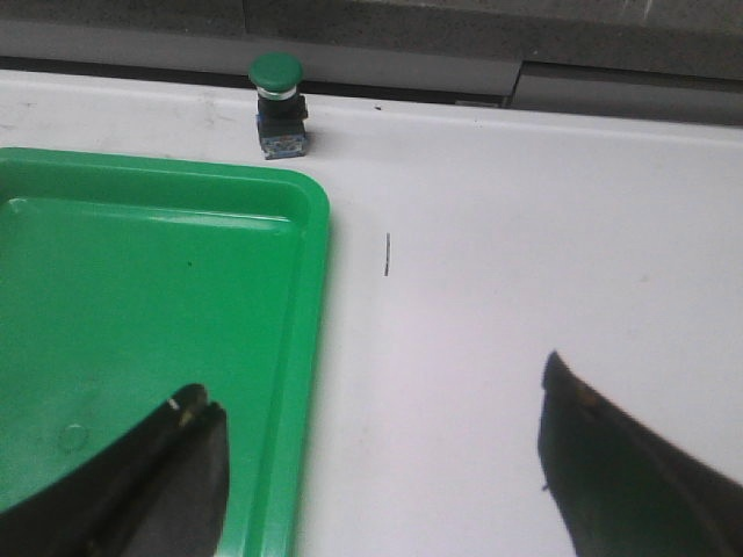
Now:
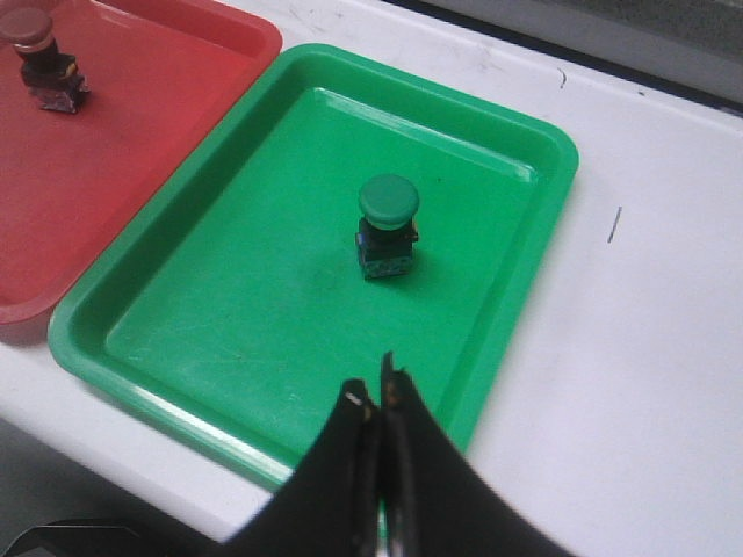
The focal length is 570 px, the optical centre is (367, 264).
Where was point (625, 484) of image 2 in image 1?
[468, 543]
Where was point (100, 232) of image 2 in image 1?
out of view
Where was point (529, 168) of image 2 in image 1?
[283, 220]
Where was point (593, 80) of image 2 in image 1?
[329, 106]
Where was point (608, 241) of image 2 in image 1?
[386, 274]
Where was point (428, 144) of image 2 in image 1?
[168, 226]
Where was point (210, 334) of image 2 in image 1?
out of view
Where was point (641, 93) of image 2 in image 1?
[378, 108]
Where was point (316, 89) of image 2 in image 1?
[13, 201]
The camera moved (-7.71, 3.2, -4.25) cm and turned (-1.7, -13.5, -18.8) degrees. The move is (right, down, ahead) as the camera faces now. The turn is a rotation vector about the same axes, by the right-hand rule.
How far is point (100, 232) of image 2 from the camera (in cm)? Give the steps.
Match in image 1: out of view, so can't triangulate
Depth by eye ≈ 38.0 cm
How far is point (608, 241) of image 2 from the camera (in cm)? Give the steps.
Match in image 1: (386, 274)
Lens distortion: small
Without the rotation = (386, 274) rotated by (1.7, 13.5, 18.8) degrees = (520, 286)
Shift in x = 520 - 608 = -88 px
Pixels from centre = 520 - 367 = 153 px
Depth = (focal length · move right - pixels from centre · move ahead) / shift = (570 · (-7.71) - 153 · (-4.25)) / (-88) = (-4394.7 - (-650.25)) / (-88) = -3744.45 / (-88) = 42.6 cm
